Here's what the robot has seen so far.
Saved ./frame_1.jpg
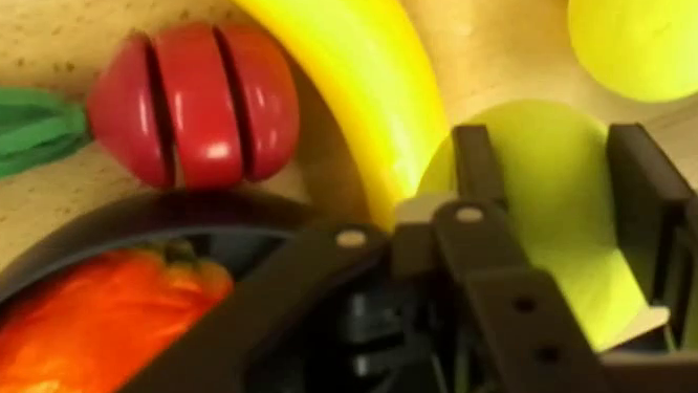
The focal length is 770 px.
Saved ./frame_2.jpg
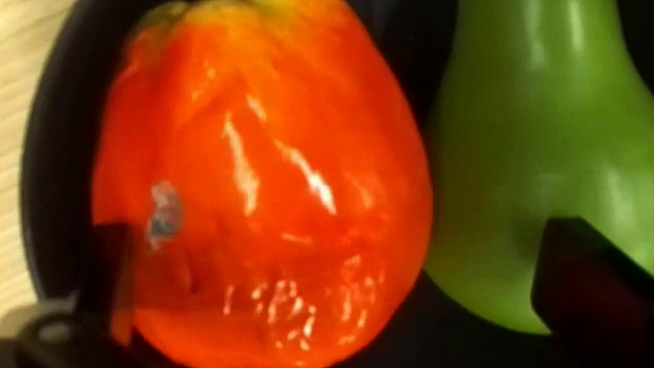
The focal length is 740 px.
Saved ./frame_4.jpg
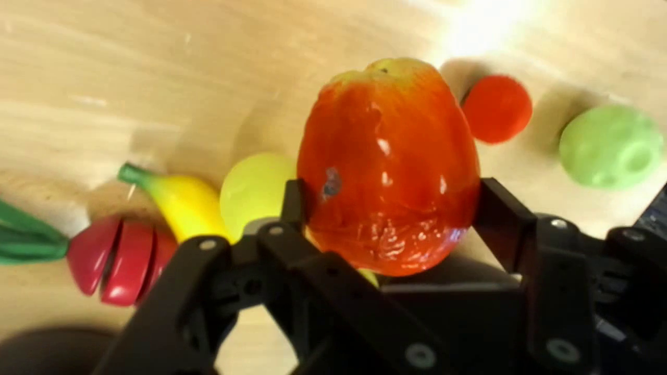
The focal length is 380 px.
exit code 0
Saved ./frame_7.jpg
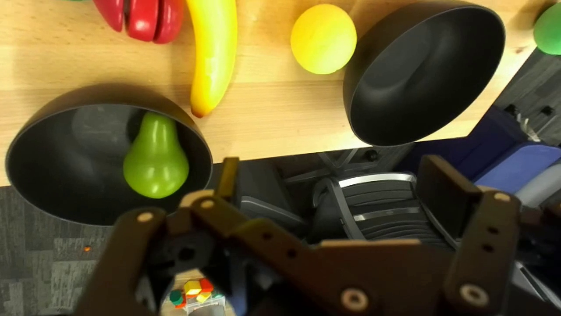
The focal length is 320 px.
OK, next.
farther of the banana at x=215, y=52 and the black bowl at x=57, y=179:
black bowl
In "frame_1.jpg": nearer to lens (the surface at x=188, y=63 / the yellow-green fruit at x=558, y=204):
yellow-green fruit at x=558, y=204
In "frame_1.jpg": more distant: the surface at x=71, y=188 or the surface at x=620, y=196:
surface at x=71, y=188
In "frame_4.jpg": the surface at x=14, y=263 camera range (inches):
8.1
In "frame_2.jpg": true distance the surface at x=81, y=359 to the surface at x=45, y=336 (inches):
0.4
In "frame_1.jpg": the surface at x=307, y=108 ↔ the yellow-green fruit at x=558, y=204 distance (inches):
5.5
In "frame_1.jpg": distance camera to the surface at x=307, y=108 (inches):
10.7
